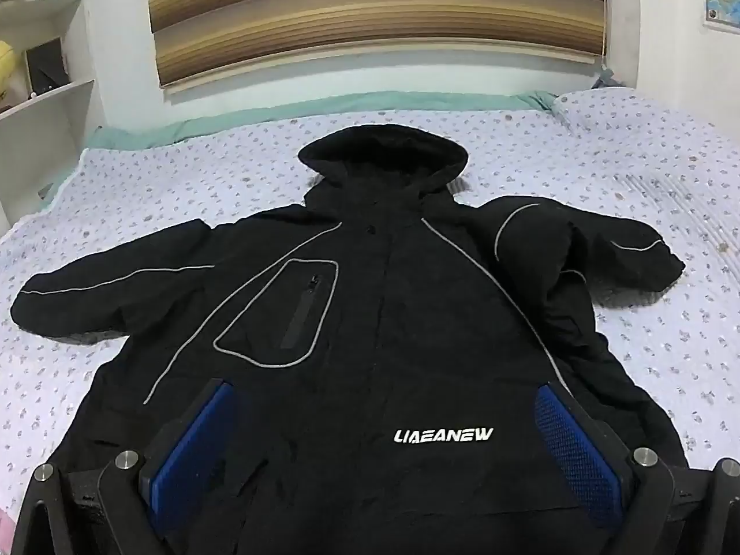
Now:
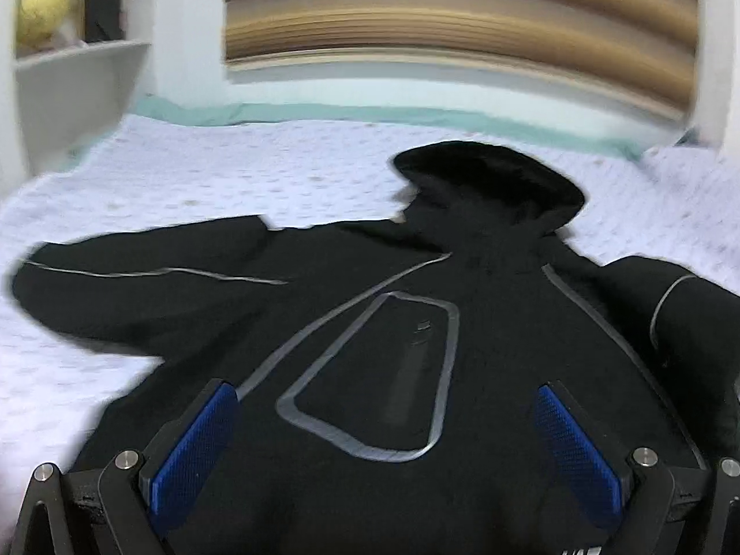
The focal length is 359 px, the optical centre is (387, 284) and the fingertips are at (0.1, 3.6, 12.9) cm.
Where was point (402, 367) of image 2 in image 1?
[296, 310]
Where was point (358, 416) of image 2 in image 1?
[261, 346]
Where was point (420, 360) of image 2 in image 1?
[310, 303]
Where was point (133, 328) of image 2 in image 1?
[113, 317]
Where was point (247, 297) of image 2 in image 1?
[191, 280]
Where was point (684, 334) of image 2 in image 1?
[514, 254]
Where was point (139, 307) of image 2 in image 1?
[116, 302]
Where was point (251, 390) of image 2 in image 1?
[190, 341]
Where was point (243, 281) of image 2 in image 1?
[189, 269]
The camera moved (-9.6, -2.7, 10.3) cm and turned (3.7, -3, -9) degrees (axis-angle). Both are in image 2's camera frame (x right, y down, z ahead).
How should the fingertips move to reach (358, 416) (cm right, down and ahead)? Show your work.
Match in image 1: (261, 346)
Lens distortion: too large to triangulate
Estimated depth ≈ 23.5 cm
Right of the camera ≈ -2.0 cm
Down from the camera ≈ 9.1 cm
From the fingertips = (right, down, depth) - fingertips = (-2.0, 9.1, 23.5) - (0.1, 3.6, 12.9) = (-2.1, 5.5, 10.6) cm
Would the fingertips close on that exact spot? no
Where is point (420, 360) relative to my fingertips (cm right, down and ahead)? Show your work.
Match in image 1: (310, 303)
Lens distortion: small
With the camera's turn undone = (310, 303) rotated by (-3.7, 3, 9) degrees = (325, 315)
Disparity in x = 325 - 420 = -95 px
Pixels from centre = 325 - 387 = -62 px
Depth = (focal length * move right - pixels from centre * move ahead) / disparity = (359 * (-9.6) - (-62) * 10.3) / (-95) = (-3446.4 - (-638.6)) / (-95) = -2807.8 / (-95) = 29.6 cm
Right of the camera ≈ 2.8 cm
Down from the camera ≈ 6.4 cm
From the fingertips = (right, down, depth) - fingertips = (2.8, 6.4, 29.6) - (0.1, 3.6, 12.9) = (2.7, 2.8, 16.7) cm
Would the fingertips close on that exact spot? no
